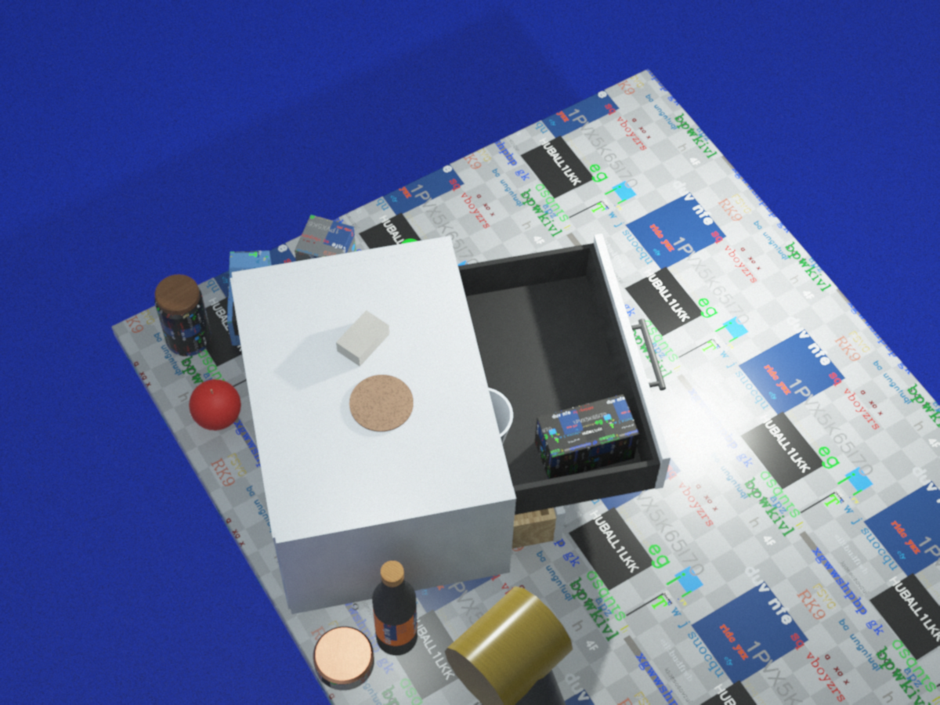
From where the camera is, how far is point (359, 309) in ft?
7.635

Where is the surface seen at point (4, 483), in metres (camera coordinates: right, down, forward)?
(-0.972, 0.274, 3.417)

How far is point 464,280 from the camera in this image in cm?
243.4

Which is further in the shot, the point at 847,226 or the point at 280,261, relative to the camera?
the point at 847,226

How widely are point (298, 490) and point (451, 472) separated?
0.205 metres

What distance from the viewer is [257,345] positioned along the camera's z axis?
7.526ft

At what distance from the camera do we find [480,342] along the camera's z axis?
2.432m

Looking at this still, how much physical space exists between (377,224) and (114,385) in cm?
107.7

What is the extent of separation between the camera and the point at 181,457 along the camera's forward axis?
11.330 feet

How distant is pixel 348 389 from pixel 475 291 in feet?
1.007

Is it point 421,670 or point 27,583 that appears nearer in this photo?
point 421,670

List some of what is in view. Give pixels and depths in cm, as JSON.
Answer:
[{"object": "coaster", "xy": [381, 403], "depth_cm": 224.5}, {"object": "jar", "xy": [182, 315], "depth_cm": 246.9}]

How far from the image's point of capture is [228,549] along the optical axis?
3.347m

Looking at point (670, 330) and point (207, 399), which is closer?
point (207, 399)

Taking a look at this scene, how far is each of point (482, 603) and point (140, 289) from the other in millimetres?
1590

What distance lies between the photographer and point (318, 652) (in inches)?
90.02

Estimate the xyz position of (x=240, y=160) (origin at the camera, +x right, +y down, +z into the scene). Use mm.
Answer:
(-541, -451, 3857)

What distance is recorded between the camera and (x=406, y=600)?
219.1cm
